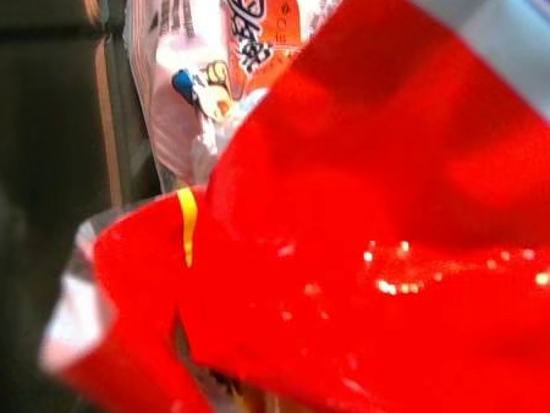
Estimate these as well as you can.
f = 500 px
| the point at (510,324) depth (from camera) (cm) | 6.5 |
| the point at (416,291) depth (from camera) (cm) | 6.9 |
| the point at (434,34) depth (from camera) (cm) | 6.7 |
| the point at (436,86) depth (from camera) (cm) | 6.9 |
| the point at (477,132) depth (from camera) (cm) | 6.8 |
| the point at (380,398) depth (from camera) (cm) | 6.4 |
| d(the point at (416,291), the point at (510,324)) (cm) | 1.3 |
| the point at (133,368) z-depth (cm) | 6.3 |
